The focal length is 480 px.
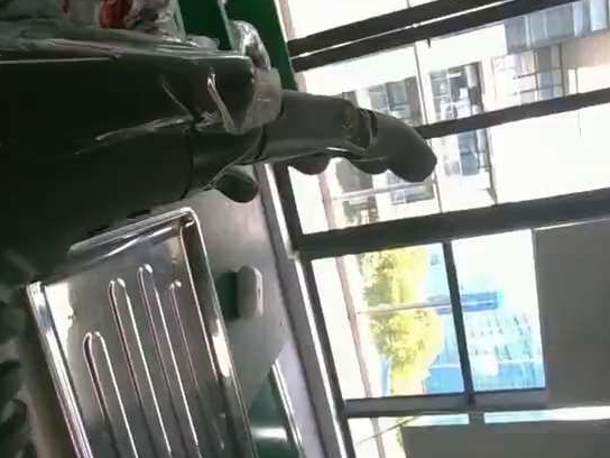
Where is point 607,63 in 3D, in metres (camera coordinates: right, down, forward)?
(1.178, -0.645, 1.866)

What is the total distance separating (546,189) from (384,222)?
697 mm

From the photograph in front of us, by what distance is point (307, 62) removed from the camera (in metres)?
2.312

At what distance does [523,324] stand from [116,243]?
86.01 inches

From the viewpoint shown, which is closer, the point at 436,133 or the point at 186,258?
the point at 186,258

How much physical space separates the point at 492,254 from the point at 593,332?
53.0 centimetres

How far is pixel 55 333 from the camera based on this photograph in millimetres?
295

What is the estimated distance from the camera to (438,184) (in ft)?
7.115

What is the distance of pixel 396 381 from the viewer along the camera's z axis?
8.042ft

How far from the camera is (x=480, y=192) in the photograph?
2.108 m

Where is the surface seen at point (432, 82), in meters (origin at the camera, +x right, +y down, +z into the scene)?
(0.565, -0.650, 2.143)

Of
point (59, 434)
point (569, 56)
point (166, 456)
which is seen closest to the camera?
point (59, 434)

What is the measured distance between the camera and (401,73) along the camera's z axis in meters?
2.195

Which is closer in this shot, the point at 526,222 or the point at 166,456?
the point at 166,456

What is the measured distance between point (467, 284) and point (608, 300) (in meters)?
0.615

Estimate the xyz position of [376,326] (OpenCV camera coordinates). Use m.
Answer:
(0.360, 0.492, 2.427)

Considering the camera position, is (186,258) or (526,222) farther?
(526,222)

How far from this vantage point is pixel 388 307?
238.2 cm

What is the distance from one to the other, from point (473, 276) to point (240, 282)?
5.789 ft

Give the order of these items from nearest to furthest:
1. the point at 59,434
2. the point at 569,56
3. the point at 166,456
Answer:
the point at 59,434 → the point at 166,456 → the point at 569,56

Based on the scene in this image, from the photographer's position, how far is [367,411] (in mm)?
2509

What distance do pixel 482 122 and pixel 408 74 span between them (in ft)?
1.312

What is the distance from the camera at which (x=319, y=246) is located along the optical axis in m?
2.322
